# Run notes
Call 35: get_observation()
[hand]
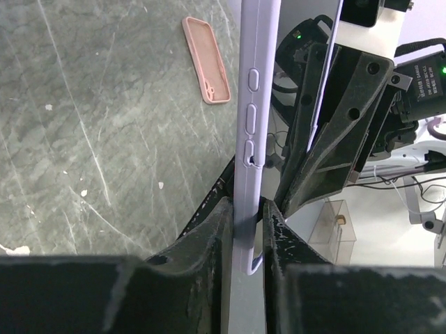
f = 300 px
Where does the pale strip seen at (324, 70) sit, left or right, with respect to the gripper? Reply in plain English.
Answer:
Right, that's it.
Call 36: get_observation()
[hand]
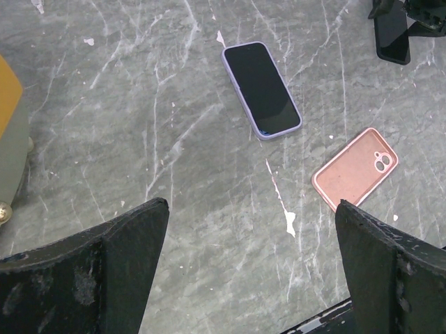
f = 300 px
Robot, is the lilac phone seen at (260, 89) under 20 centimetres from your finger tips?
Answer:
no
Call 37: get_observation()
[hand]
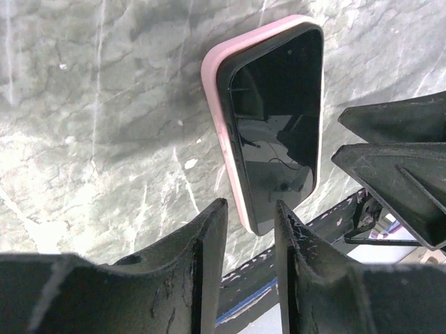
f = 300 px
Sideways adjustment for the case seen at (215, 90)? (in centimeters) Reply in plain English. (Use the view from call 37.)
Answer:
1.7 centimetres left, more or less.
